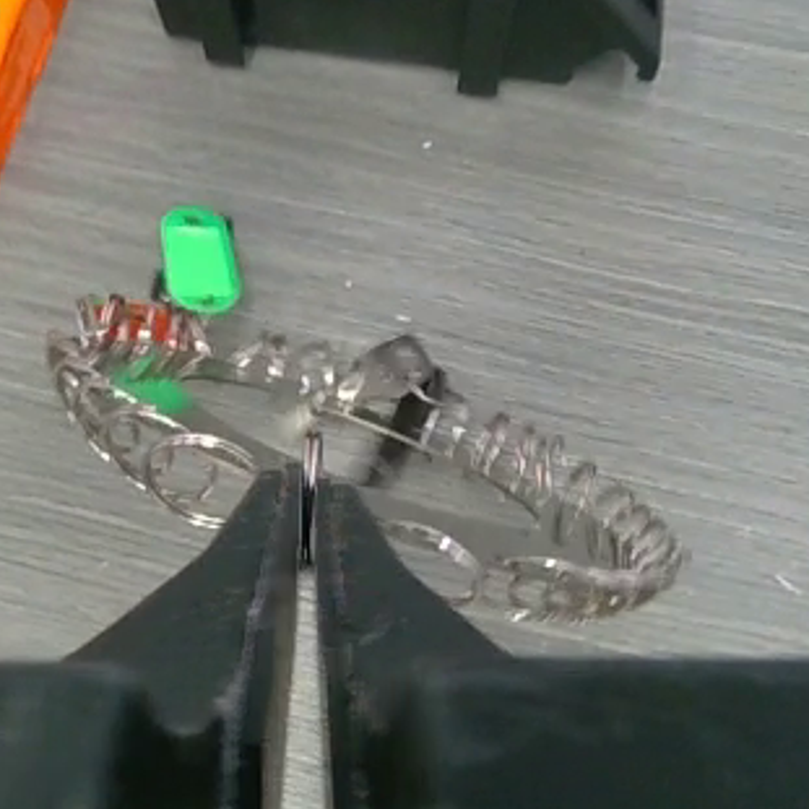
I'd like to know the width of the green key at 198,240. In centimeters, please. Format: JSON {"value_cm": 2.2}
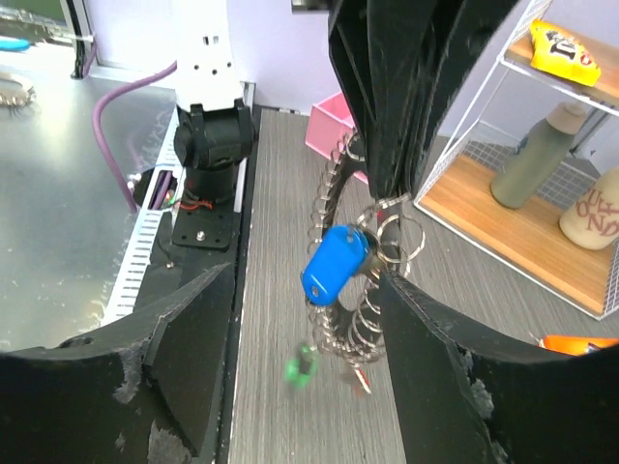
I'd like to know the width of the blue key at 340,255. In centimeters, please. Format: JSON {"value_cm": 2.2}
